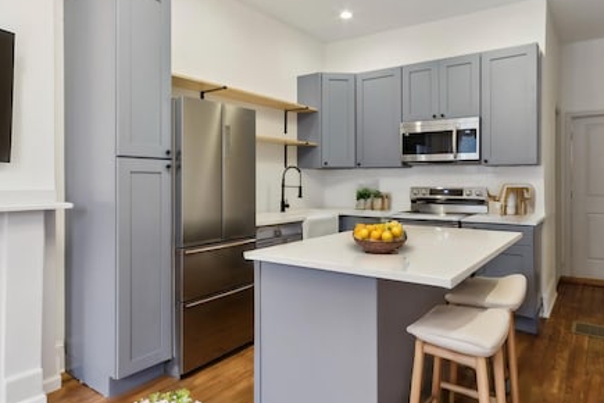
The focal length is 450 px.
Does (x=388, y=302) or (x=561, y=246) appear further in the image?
(x=561, y=246)

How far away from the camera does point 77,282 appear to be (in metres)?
2.79

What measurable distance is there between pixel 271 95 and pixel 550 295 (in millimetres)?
3470

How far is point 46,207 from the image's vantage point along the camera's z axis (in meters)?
2.35

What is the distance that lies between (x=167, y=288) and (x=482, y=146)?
10.0 feet

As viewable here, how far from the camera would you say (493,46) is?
4405mm

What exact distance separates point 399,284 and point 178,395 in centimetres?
120

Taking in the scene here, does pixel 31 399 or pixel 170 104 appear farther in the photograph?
pixel 170 104

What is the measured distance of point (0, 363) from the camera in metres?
2.29

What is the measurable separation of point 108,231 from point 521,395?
2.59m

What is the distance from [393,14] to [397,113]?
96 cm

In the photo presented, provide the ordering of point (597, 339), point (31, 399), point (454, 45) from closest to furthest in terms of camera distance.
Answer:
point (31, 399) < point (597, 339) < point (454, 45)

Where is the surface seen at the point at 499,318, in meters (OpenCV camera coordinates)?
(0.80, 0.48, 1.86)

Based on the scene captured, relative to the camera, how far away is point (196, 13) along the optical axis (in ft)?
12.4

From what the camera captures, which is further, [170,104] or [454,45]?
[454,45]

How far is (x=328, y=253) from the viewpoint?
202cm

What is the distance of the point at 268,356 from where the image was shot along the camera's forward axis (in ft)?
6.99

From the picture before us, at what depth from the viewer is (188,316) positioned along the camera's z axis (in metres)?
2.90

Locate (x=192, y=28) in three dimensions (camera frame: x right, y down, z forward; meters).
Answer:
(-0.91, -1.42, 3.73)

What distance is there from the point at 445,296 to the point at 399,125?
2.54 m

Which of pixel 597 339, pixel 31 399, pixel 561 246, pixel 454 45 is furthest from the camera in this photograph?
pixel 561 246

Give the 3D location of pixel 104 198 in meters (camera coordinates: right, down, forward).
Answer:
(-1.15, -0.02, 2.60)

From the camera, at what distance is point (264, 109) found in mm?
4573
